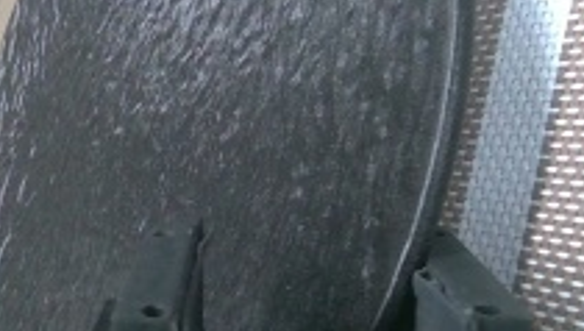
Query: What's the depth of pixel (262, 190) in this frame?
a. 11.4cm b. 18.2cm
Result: a. 11.4cm
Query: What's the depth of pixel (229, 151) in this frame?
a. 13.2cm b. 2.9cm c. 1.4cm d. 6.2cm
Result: a. 13.2cm
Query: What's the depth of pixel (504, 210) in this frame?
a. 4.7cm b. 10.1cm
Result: b. 10.1cm
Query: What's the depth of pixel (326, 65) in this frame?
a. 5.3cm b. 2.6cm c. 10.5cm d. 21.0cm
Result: c. 10.5cm
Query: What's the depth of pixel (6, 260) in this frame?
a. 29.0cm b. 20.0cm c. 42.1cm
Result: b. 20.0cm
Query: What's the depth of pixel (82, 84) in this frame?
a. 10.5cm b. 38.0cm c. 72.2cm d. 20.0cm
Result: d. 20.0cm
